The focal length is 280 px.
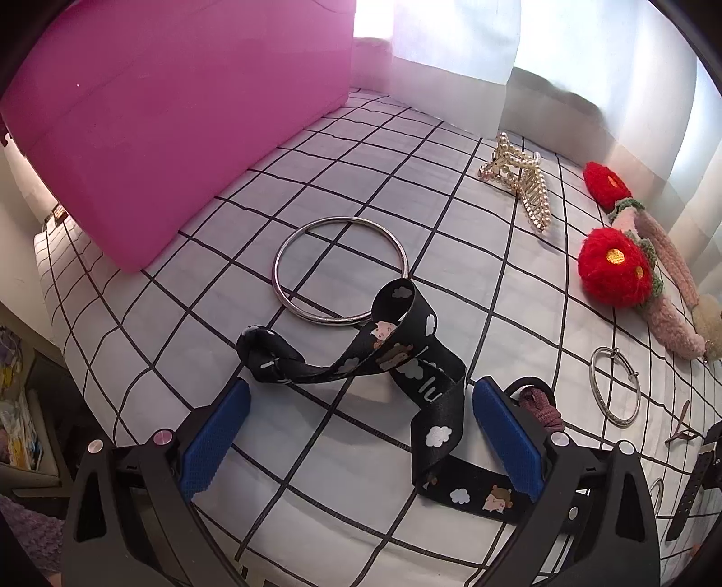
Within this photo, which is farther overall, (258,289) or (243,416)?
(258,289)

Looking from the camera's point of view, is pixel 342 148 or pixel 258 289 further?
pixel 342 148

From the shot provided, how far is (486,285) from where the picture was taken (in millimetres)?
138

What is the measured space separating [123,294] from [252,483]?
147 mm

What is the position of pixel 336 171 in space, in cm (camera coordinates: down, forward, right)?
(-9.7, 18.8, -1.8)

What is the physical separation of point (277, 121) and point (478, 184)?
17.0cm

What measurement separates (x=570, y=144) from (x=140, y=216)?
0.422 meters

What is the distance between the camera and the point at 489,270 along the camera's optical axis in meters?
0.143

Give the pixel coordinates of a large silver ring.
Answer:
(280, 271)

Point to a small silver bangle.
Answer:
(613, 393)

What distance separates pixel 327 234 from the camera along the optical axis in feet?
0.511

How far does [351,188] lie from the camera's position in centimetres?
17.7

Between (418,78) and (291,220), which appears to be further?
(418,78)

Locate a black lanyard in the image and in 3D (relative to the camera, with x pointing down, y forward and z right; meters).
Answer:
(406, 361), at (0.022, 0.100, 0.017)

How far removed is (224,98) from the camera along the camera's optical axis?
0.126 metres

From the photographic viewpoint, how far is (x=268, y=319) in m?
0.128

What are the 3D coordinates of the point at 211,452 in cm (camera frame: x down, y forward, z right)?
(5.0, 7.2, -4.9)

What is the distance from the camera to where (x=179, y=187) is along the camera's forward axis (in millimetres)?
139

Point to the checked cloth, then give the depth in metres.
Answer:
[316,433], 0.102 metres

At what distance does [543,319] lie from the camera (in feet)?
0.418

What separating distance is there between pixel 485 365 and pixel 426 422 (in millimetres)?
46

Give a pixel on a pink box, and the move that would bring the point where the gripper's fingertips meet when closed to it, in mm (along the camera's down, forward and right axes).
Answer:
(172, 117), offset (-139, -29, -107)
